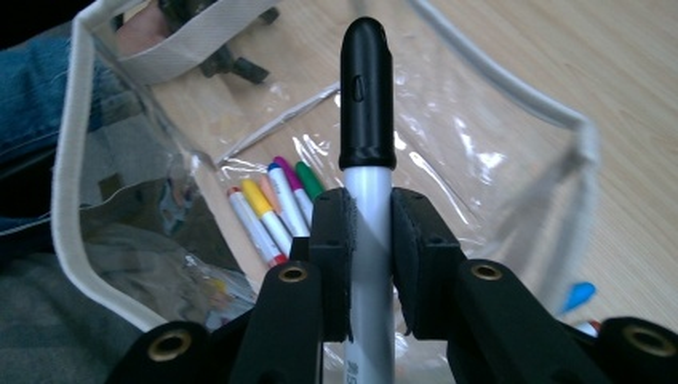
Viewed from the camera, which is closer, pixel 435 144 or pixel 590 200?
pixel 590 200

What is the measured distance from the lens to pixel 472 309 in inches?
2.50

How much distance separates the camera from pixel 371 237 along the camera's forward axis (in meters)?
0.10

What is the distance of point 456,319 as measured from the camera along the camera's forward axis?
74mm

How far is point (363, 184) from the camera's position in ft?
0.34

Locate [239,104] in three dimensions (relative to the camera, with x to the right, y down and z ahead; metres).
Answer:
(-0.117, -0.103, 0.409)

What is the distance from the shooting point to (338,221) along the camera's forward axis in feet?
0.28

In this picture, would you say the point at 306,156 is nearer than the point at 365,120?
No

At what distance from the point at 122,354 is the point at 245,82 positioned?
1.016ft

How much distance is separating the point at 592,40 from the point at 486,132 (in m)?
0.18

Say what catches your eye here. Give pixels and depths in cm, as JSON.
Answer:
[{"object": "glossy black cap", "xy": [366, 96], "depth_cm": 11.1}]

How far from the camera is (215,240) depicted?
0.35 m

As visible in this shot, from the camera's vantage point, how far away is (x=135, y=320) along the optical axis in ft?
0.43

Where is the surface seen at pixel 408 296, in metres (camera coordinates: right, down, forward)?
(0.017, 0.025, 0.083)

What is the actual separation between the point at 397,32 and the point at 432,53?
5.3 cm

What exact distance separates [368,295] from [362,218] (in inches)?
0.86

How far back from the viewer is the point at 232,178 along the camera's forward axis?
37.2cm

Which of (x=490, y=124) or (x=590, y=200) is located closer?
(x=590, y=200)
